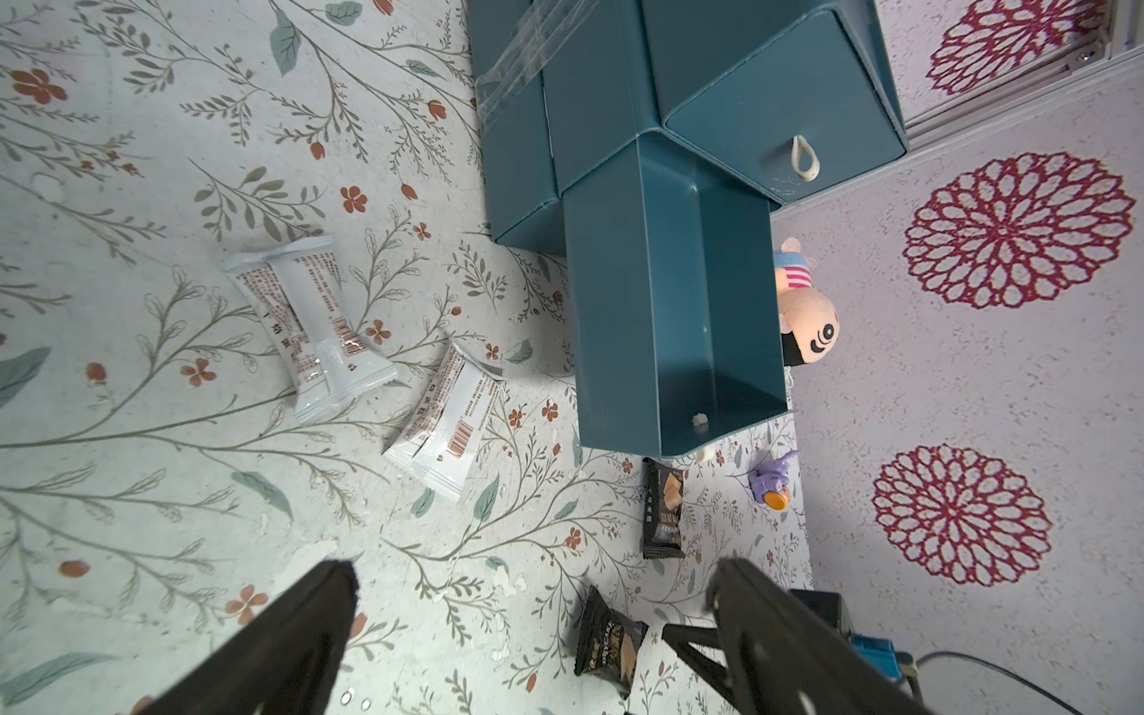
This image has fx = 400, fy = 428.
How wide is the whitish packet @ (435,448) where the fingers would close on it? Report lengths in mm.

The real width of the whitish packet @ (435,448) is roughly 43 millimeters.

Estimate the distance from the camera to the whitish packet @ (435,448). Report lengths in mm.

The whitish packet @ (435,448) sits 238 millimeters from the camera.

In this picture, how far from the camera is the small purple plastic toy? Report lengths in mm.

The distance from the camera to the small purple plastic toy is 513 millimeters.

